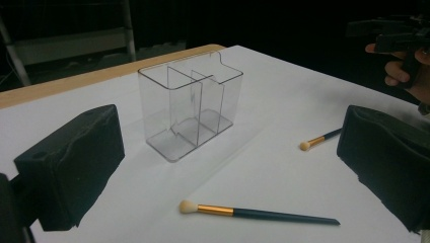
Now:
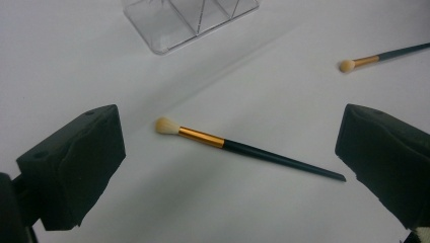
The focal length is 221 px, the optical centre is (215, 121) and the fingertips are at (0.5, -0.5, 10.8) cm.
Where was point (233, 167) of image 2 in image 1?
[244, 229]
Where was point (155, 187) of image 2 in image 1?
out of view
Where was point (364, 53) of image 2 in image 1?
[314, 136]
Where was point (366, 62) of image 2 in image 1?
[317, 141]
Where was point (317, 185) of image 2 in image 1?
[318, 232]
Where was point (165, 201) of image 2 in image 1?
out of view
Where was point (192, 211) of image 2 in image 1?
out of view
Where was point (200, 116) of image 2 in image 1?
[211, 196]
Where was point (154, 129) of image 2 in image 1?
[179, 210]
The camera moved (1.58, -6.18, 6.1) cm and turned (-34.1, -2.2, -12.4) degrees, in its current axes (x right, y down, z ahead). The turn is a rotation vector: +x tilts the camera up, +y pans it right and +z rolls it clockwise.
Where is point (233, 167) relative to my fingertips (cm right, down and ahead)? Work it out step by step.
Match in image 1: (244, 229)
Lens distortion: small
Without the rotation = (244, 229) rotated by (34.1, 2.2, 12.4) degrees = (242, 95)
Disparity in y = 95 - 167 = -72 px
Pixels from centre = 95 - 121 = -26 px
Depth = (focal length * move down - pixels from centre * move ahead) / disparity = (221 * (-6.18) - (-26) * 6.1) / (-72) = (-1365.78 - (-158.6)) / (-72) = -1207.18 / (-72) = 16.8 cm
Right of the camera = (x - centre x) * depth / focal length = (233 - 215) * 16.8 / 221 = 1.4 cm
Down from the camera = (y - centre y) * depth / focal length = (167 - 121) * 16.8 / 221 = 3.5 cm
From the fingertips = (right, down, depth) - fingertips = (1.4, 3.5, 16.8) - (0.5, -0.5, 10.8) = (0.9, 4.0, 6.0) cm
If I closed now, would that point be between the fingertips? no
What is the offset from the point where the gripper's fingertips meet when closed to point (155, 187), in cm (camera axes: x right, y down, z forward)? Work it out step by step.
Match in image 1: out of view, so can't triangulate
Depth ≈ 15.5 cm
Right of the camera = (x - centre x) * depth / focal length = (155 - 215) * 15.5 / 221 = -4.2 cm
Down from the camera = (y - centre y) * depth / focal length = (187 - 121) * 15.5 / 221 = 4.6 cm
From the fingertips = (right, down, depth) - fingertips = (-4.2, 4.6, 15.5) - (0.5, -0.5, 10.8) = (-4.7, 5.1, 4.7) cm
If I closed now, would that point be between the fingertips? no
